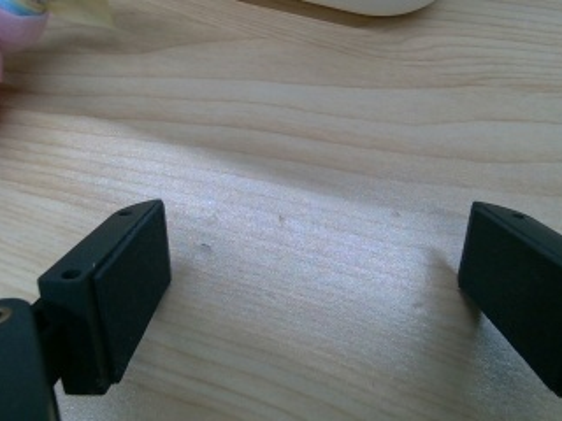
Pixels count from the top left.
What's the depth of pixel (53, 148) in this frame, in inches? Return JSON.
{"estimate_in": 4.8}
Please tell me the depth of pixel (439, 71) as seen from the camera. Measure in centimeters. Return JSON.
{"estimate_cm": 13.5}
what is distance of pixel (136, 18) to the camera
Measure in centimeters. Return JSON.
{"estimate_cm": 14.9}
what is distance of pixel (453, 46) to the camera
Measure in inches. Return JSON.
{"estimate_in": 5.6}
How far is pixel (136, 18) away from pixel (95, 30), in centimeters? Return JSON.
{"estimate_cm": 1.6}
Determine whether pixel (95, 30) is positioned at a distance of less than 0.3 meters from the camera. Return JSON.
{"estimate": true}
